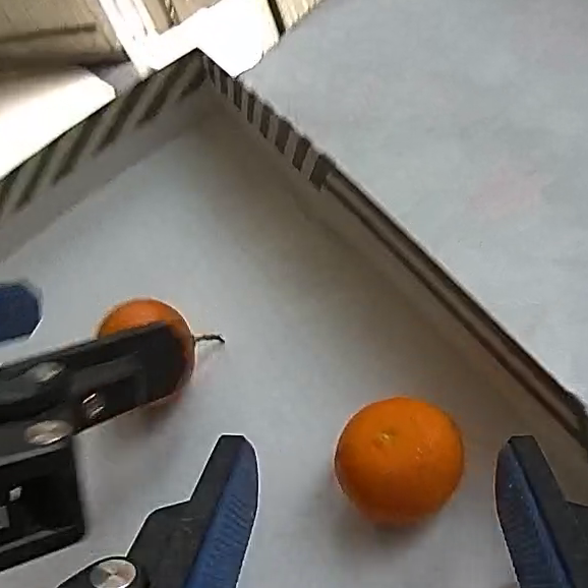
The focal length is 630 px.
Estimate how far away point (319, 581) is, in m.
0.153
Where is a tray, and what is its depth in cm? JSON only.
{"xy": [194, 199], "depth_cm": 23.4}
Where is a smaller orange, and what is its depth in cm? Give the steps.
Pixel: (398, 461)
Opposite edges: (354, 503), (445, 413)
Span in the image = √((445 - 354)² + (503 - 413)²) = 128 px
Actual span ≈ 3.0 cm
Distance from the camera = focal length · actual span / span in the image = 630 · 3.0 / 128 = 14.8 cm
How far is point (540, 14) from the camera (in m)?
0.263
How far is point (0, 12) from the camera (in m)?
1.801
